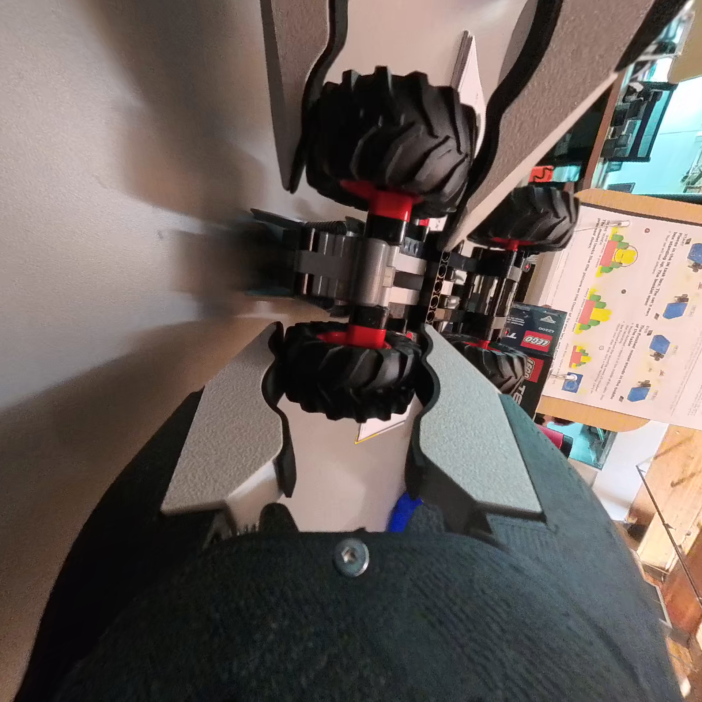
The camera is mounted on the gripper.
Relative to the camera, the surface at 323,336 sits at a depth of 11.3 centimeters.
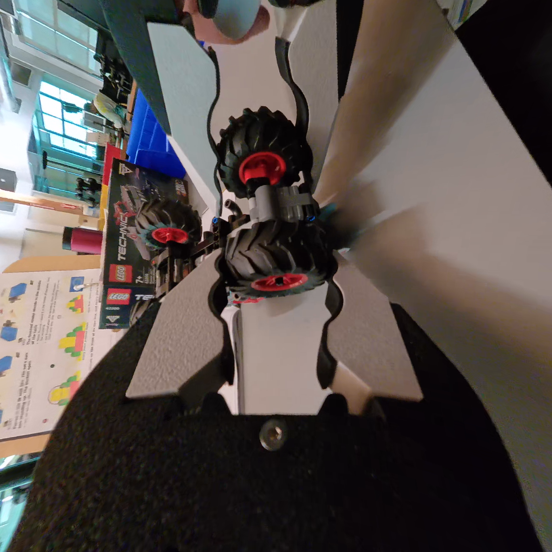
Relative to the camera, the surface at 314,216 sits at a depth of 14.4 centimeters.
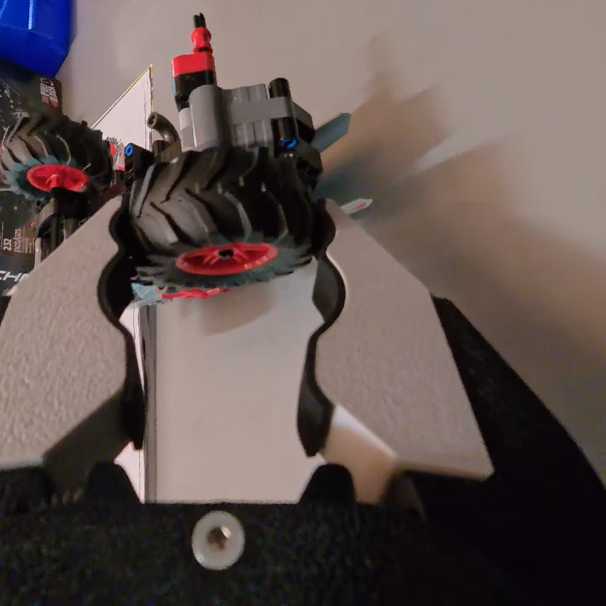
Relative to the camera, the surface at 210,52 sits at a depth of 13.8 centimeters.
